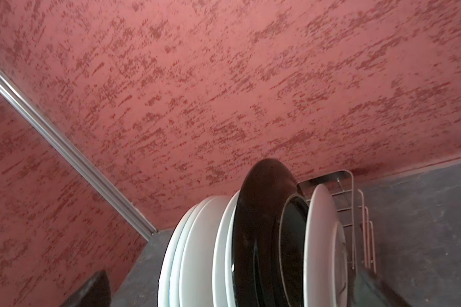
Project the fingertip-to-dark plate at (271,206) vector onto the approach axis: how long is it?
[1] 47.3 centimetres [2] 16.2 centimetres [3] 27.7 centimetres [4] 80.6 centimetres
2

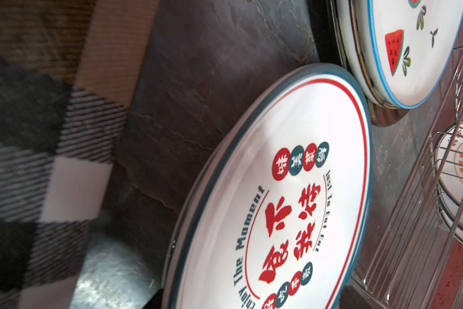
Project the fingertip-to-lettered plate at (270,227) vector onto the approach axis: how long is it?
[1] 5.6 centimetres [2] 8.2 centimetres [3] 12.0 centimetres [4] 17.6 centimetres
1

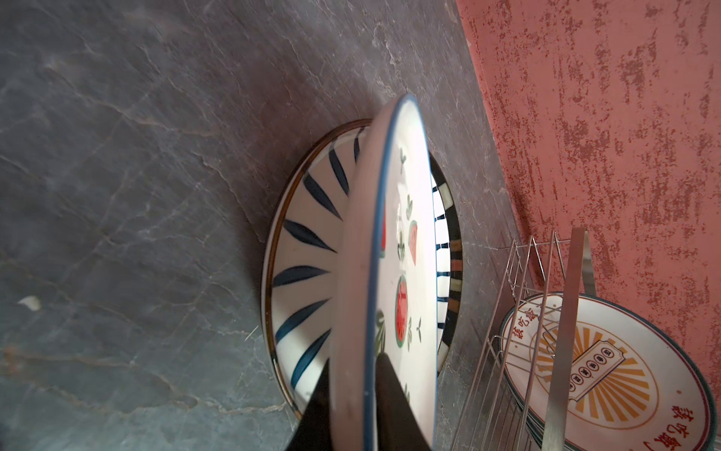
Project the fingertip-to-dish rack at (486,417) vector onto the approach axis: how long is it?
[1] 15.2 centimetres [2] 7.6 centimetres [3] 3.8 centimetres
1

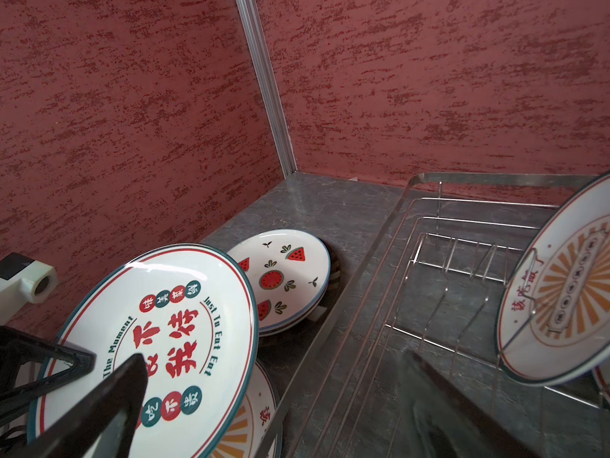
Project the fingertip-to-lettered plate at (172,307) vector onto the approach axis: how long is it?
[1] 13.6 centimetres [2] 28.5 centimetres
1

